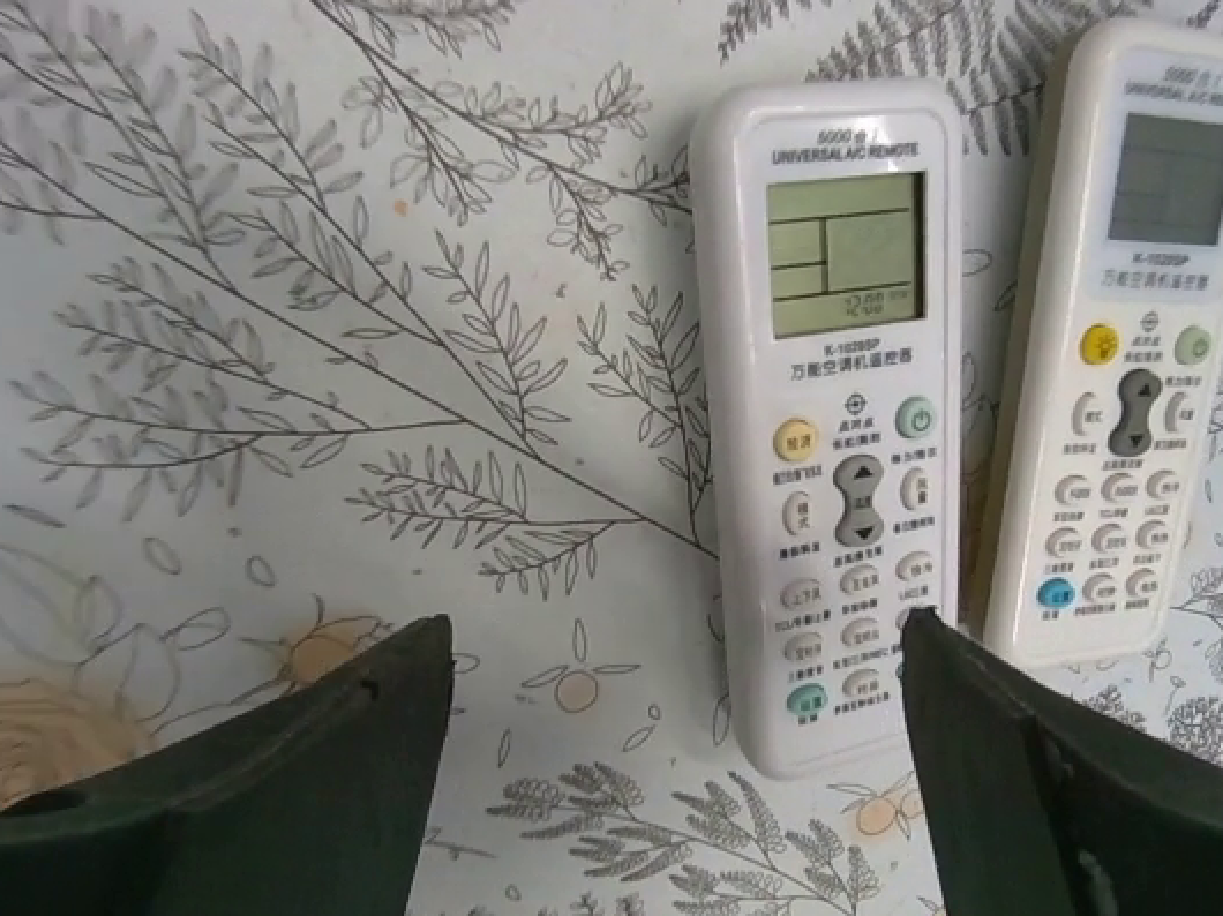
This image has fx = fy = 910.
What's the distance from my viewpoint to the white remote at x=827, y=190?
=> About 15.4 cm.
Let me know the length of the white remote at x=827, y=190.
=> About 12.9 cm.
